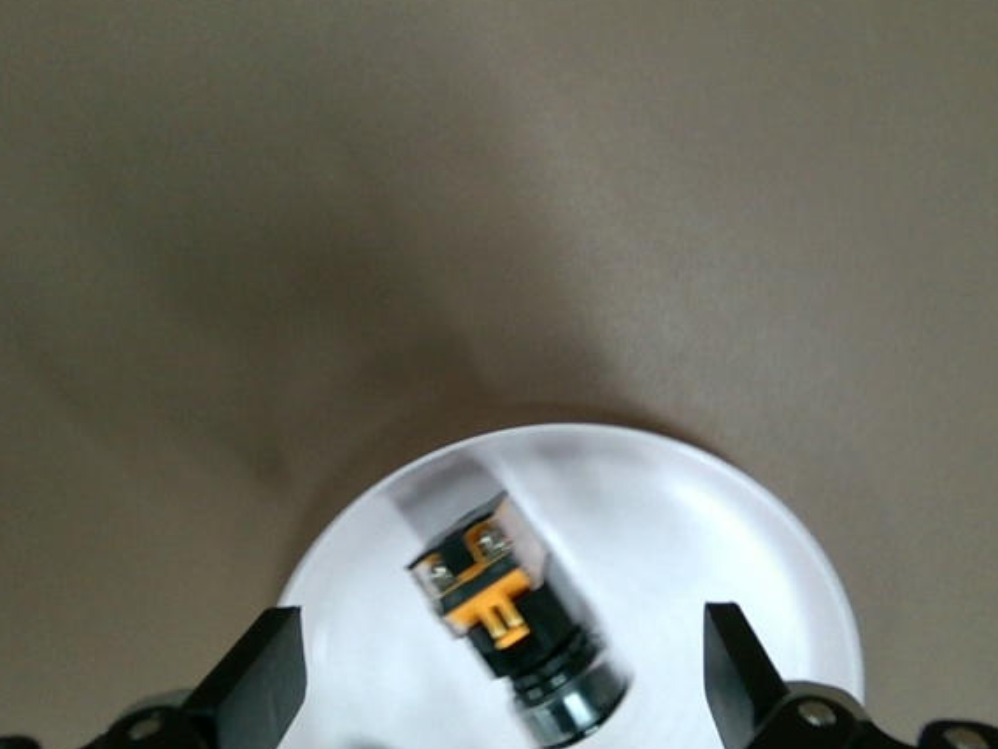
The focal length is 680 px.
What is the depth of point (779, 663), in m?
0.222
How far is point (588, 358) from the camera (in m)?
0.211
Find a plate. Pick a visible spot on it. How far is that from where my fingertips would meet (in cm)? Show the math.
Where the fingertips would meet: at (503, 616), depth ~ 16.4 cm
Plate: at (658, 528), depth ~ 21.5 cm
Ahead = object depth - fingertip depth = 21.5 - 16.4 = 5.1 cm
Right of the fingertips ~ 4.6 cm
Down from the fingertips ~ -0.9 cm
Distance = sqrt(ahead**2 + right**2 + down**2) = sqrt(5.1**2 + 4.6**2 + (-0.9)**2) = 6.9 cm
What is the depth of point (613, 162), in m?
0.202
